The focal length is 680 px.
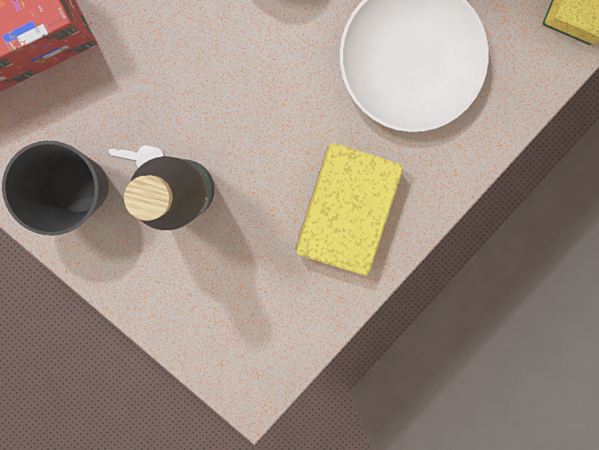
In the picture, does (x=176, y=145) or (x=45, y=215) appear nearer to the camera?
(x=45, y=215)

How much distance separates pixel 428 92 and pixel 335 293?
225 mm

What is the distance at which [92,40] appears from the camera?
25.52 inches

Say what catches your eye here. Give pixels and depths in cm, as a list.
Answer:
- cup (53, 187): 67.4 cm
- sponge (348, 209): 65.9 cm
- bottle (168, 192): 45.9 cm
- bowl (414, 61): 68.5 cm

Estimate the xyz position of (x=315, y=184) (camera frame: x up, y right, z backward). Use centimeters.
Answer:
(4.1, 1.7, -68.8)

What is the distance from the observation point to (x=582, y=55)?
69.8cm

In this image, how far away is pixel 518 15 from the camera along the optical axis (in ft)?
2.268

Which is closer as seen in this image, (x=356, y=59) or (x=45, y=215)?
(x=45, y=215)

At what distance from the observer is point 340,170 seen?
2.152 feet

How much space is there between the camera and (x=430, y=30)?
0.684 meters

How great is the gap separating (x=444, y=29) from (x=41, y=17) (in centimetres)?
37.9

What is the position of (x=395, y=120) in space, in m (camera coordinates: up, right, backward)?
(0.103, 0.095, -0.672)

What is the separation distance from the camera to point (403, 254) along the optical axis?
70.4 cm

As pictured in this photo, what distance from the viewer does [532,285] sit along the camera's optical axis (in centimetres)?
113.6

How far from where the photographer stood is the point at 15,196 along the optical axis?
0.598 meters

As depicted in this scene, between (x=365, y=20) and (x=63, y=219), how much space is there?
34.9cm

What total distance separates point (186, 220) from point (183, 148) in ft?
0.519
